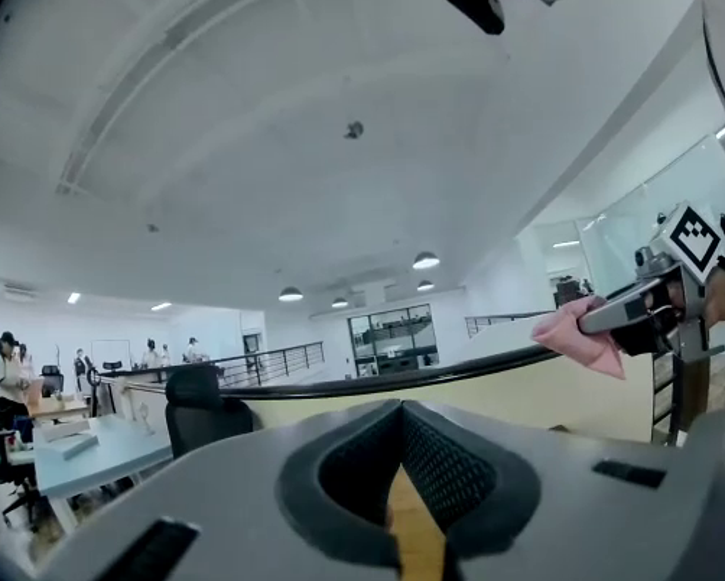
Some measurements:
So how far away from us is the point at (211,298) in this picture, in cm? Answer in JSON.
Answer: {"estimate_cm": 435.5}
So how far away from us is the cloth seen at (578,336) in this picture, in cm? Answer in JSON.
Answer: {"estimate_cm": 16.6}
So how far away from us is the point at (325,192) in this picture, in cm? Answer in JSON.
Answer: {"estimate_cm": 355.7}
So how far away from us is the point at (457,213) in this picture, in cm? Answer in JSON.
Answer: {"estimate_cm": 421.6}
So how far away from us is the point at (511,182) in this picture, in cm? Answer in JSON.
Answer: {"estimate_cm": 221.6}
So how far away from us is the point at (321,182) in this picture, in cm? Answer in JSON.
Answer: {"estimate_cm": 332.4}
